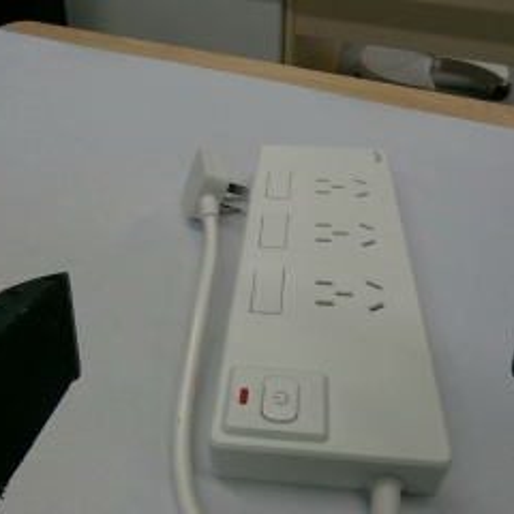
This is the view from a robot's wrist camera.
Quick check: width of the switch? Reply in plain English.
About 0.5 inches.
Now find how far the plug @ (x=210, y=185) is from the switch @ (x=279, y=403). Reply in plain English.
Somewhere around 5.6 inches.
